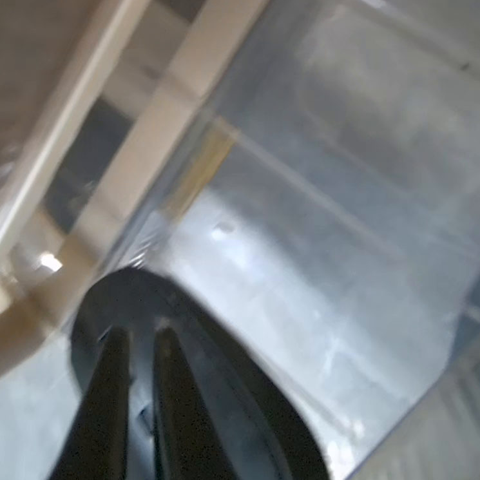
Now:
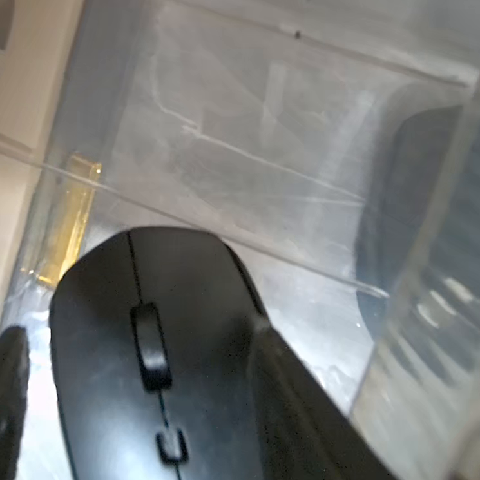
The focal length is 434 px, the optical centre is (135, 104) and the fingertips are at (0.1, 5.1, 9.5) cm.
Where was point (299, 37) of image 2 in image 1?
[466, 69]
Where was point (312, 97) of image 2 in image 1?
[462, 143]
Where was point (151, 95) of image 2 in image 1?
[294, 95]
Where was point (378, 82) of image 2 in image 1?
out of view
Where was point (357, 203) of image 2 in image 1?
out of view
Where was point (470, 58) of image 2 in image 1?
out of view
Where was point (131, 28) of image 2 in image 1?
[291, 29]
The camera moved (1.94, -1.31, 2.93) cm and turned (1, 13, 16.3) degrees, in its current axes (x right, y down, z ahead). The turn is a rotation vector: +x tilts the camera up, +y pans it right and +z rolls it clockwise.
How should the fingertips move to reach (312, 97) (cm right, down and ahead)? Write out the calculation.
Match in image 1: (462, 143)
Lens distortion: small, but non-square pixels can throw off triangulation
Depth by eye ≈ 19.3 cm
Right of the camera = (x − centre x) × depth / focal length = (312 − 135) × 19.3 / 434 = 7.9 cm
Down from the camera = (y − centre y) × depth / focal length = (97 − 104) × 19.3 / 434 = -0.3 cm
Offset = (right, down, depth) − fingertips = (7.9, -0.3, 19.3) − (0.1, 5.1, 9.5) = (7.8, -5.4, 9.8) cm
Would closing now pinch that exact spot? no
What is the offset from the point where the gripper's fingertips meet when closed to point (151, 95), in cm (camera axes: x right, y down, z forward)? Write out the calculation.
Match in image 1: (294, 95)
Lens distortion: small
Corrected for the turn = (294, 95) rotated by (-1, -13, -16.3) degrees = (183, 74)
Parallax in x = 183 − 151 = 32 px
Pixels from centre = 183 − 135 = 48 px
Depth = (focal length × move right − pixels from centre × move ahead) / parallax = (434 × 1.94 − 48 × 2.93) / 32 = (841.96 − 140.64) / 32 = 701.32 / 32 = 21.9 cm
Right of the camera = (x − centre x) × depth / focal length = (151 − 135) × 21.9 / 434 = 0.8 cm
Down from the camera = (y − centre y) × depth / focal length = (95 − 104) × 21.9 / 434 = -0.5 cm
Offset = (right, down, depth) − fingertips = (0.8, -0.5, 21.9) − (0.1, 5.1, 9.5) = (0.7, -5.6, 12.4) cm
Would closing now pinch that exact spot? no
